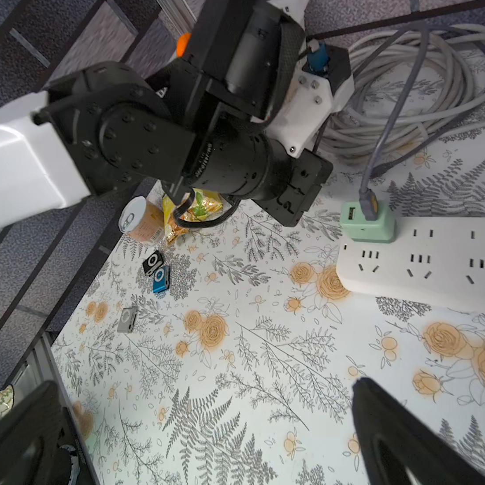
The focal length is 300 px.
Is the target, the green charger at (376, 231), left or right of where the fingers are? Tell me briefly.
=> Confirmed: right.
Robot, how far forward along the tool axis is the green charger at (376, 231) from your fingertips? Roughly is fine. Tell me briefly.
=> Roughly 191 millimetres ahead of the tips.
